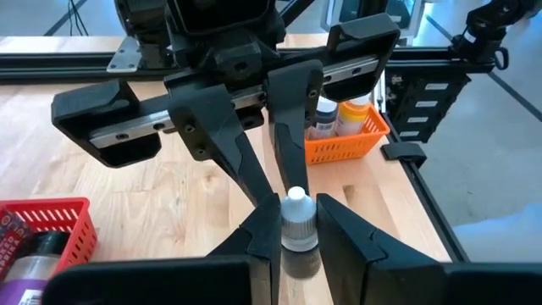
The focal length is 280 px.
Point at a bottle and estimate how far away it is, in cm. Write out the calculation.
Position in the image: (298, 206)
Edge pixels: (297, 186), (299, 251)
Size in the image = √((299 - 297)² + (251 - 186)²) = 65 px
Physical size ≈ 2.4 cm
Depth = focal length × physical size / size in the image = 280 × 2.4 / 65 = 10.3 cm
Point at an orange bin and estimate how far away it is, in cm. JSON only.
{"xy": [337, 148], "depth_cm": 34.5}
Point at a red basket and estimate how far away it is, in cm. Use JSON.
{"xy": [49, 214], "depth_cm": 25.7}
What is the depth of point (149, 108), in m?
0.151
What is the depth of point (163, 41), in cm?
46.7
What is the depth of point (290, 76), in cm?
13.8
